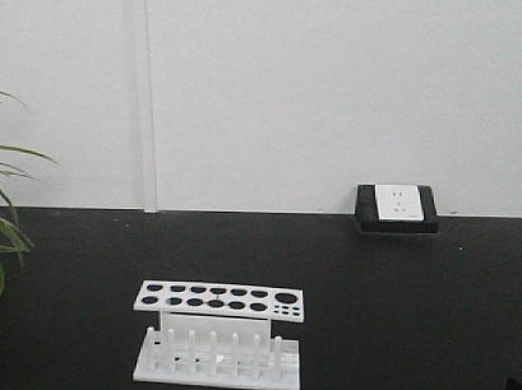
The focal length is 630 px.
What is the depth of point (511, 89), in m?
1.20
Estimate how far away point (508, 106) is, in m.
1.22
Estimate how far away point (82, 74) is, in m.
1.21
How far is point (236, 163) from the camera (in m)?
1.28
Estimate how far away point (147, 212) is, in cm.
131.6
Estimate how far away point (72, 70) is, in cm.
121.7
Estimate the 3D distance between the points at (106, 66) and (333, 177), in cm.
50.0
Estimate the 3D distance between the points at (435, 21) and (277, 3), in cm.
29.3
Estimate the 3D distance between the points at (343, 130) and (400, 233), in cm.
23.1
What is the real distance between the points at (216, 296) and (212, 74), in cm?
53.8
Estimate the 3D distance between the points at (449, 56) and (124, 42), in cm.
61.2
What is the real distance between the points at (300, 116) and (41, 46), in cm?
51.7
